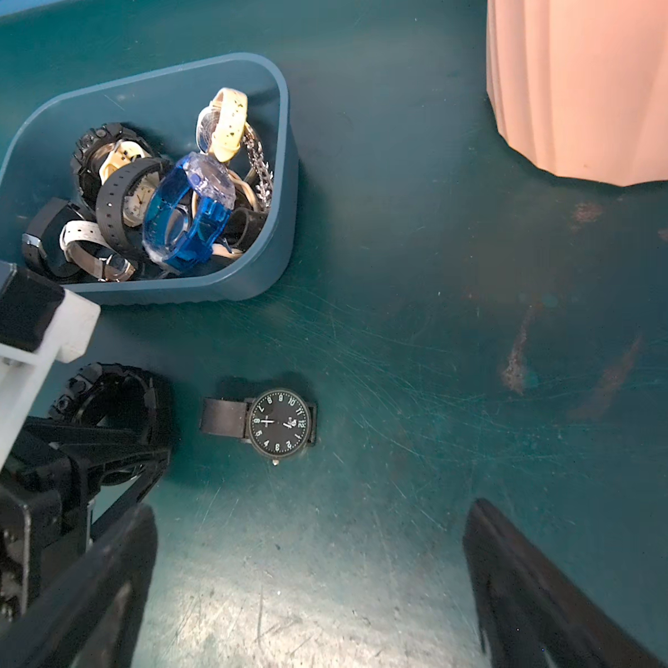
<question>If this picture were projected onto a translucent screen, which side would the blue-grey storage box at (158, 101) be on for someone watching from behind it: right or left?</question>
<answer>right</answer>
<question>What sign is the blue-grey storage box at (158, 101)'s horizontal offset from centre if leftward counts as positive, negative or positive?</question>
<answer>positive</answer>
